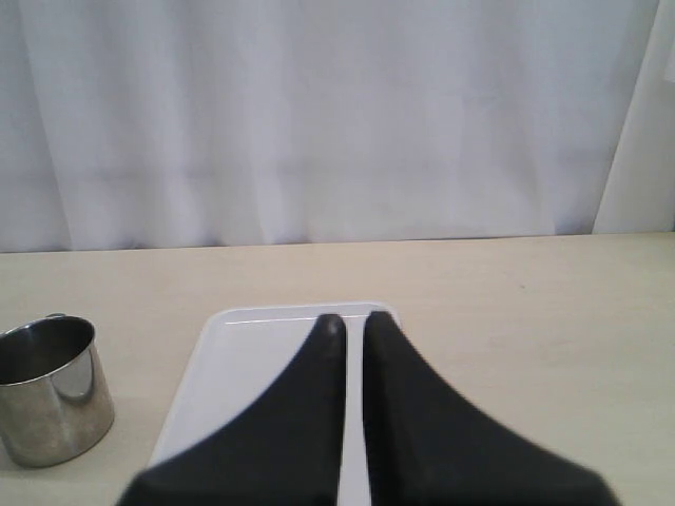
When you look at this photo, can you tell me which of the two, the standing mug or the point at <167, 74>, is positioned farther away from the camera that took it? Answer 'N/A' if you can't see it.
The point at <167, 74>

